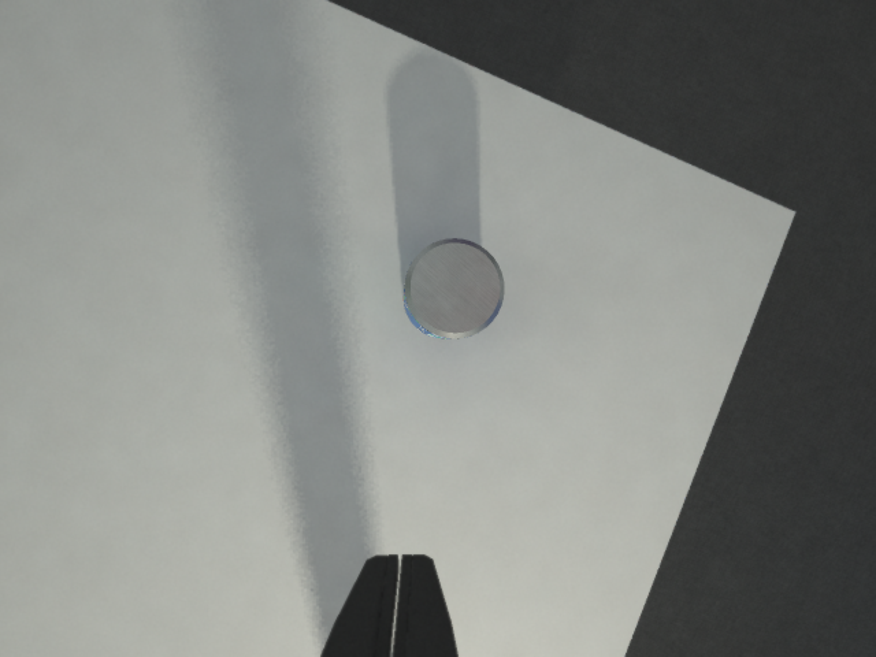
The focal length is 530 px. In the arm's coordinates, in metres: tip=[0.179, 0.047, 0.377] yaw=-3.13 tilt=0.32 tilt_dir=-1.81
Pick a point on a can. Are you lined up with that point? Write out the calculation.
Can: at (453, 289)
Spot straight below the gripper: (398, 390)
Offset right in the image ≈ 0.042 m
Offset up in the image ≈ 0.083 m
Image right, in the arm's axes = (cos(yaw), sin(yaw)) = (cos(-3.13), sin(-3.13)) = (-1.000, -0.012)
Image up, in the arm's axes = (-sin(yaw), cos(yaw)) = (0.012, -1.000)
Move = offset right · image right + offset up · image up = 0.042 · (-1.000, -0.012) + 0.083 · (0.012, -1.000) = (-0.041, -0.084) m
New position = tip + move = (0.179, 0.047) + (-0.041, -0.084) = (0.138, -0.037) m
Distance to move = √((-0.041)² + (-0.084)²) = 0.093 m
Lined up (within 0.02 m)? 0.093 ≥ 0.02, so no
